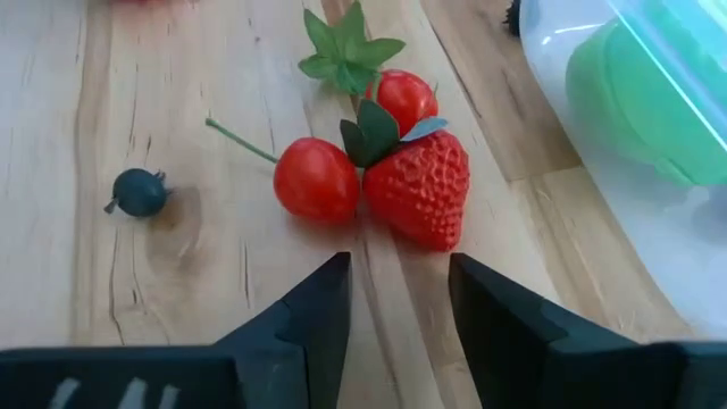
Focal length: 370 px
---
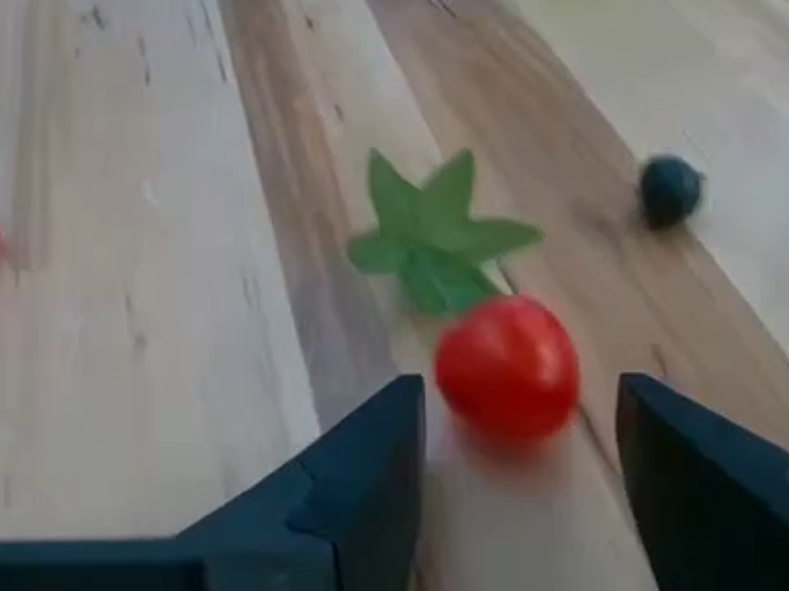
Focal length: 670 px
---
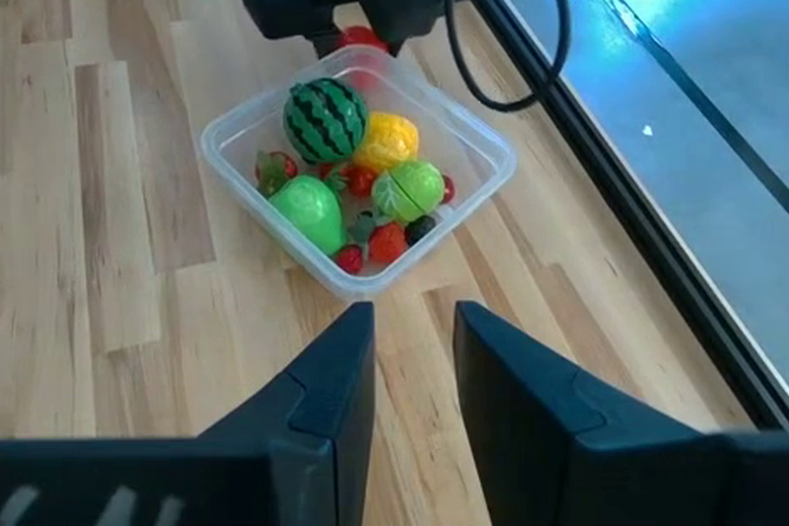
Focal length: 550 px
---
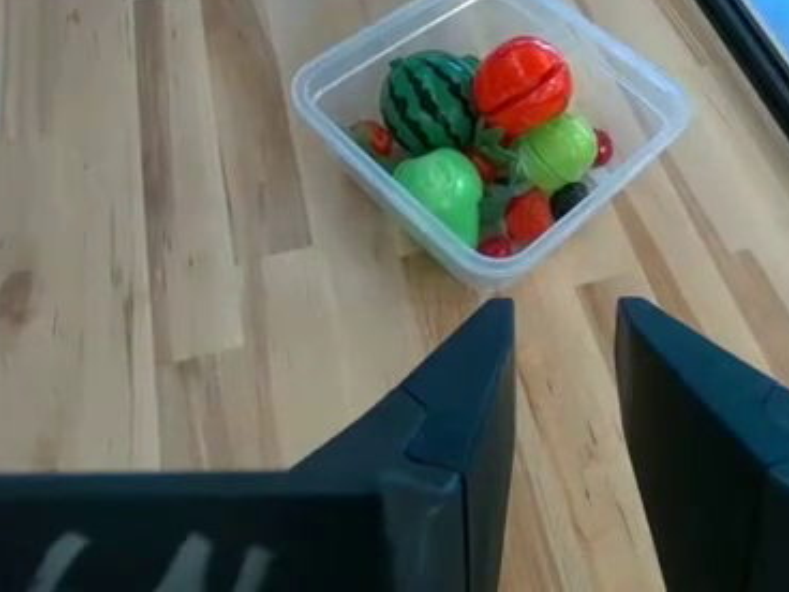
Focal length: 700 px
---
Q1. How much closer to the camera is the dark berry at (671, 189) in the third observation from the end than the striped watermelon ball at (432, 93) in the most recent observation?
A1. 25.1 cm

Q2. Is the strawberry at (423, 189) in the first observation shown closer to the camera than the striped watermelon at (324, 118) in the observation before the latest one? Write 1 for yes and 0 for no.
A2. 1

